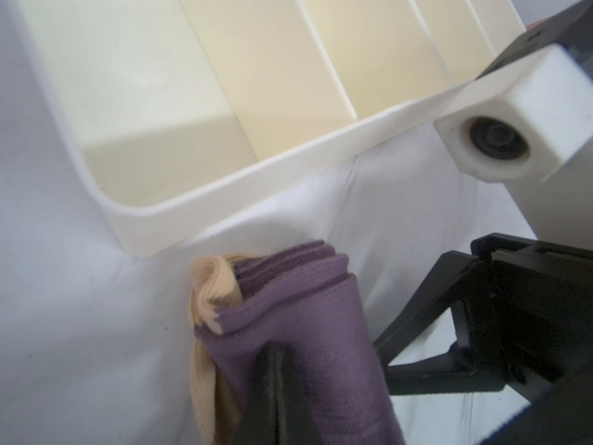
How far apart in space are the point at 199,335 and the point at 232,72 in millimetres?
110

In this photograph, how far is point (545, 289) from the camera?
10.9 cm

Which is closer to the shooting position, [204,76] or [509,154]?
[509,154]

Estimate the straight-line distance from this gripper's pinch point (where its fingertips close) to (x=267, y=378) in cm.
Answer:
2.1

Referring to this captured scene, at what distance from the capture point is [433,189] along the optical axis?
0.217 meters

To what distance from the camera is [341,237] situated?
0.502ft

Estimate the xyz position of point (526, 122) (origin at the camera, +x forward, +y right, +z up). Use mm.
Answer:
(81, 69, 29)

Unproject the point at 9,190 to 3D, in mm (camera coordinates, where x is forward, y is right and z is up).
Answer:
(78, -100, 10)

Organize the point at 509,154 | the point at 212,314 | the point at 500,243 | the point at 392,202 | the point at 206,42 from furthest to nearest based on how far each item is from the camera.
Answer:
the point at 392,202 → the point at 500,243 → the point at 206,42 → the point at 509,154 → the point at 212,314

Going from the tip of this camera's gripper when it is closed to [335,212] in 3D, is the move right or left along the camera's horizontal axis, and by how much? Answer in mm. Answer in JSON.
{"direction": "right", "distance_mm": 32}

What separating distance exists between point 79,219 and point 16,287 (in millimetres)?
27

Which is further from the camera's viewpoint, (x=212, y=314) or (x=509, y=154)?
(x=509, y=154)

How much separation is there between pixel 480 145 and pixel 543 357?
9.7cm

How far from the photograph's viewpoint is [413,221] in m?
0.192

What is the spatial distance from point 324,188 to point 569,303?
110 mm

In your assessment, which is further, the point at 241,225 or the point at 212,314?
the point at 241,225

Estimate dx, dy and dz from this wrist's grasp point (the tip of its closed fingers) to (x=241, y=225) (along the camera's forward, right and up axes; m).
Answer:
(0.026, -0.019, 0.048)

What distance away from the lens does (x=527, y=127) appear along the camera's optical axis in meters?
0.082

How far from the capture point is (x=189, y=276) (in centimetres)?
10.4

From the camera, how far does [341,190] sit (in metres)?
0.161

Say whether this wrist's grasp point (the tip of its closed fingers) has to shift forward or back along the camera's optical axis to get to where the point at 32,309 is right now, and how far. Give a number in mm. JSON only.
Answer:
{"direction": "back", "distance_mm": 19}

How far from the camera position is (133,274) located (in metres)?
0.093

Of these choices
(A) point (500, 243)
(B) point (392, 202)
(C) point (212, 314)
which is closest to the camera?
(C) point (212, 314)

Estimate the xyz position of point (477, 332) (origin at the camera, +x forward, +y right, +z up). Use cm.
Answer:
(13.3, 8.9, -5.1)

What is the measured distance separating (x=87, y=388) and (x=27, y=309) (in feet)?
0.104

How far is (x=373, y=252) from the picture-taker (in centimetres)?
16.4

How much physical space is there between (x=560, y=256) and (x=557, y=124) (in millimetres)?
63
